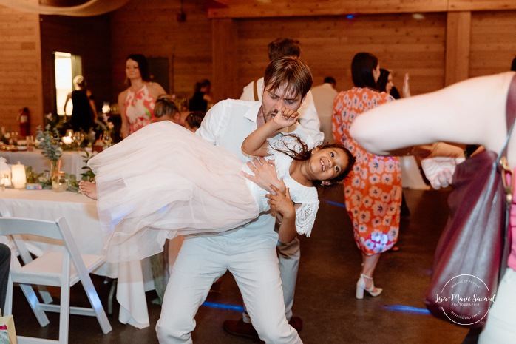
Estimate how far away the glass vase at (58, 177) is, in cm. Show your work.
Opposite edges: (56, 160), (60, 192)
True size ≈ 21.7 cm
Apparent size = √((60 − 56)² + (192 − 160)²) = 32 px
Focal length ≈ 580 px
Distance = focal length × true size ÷ apparent size = 580 × 21.7 ÷ 32 = 393.3 cm
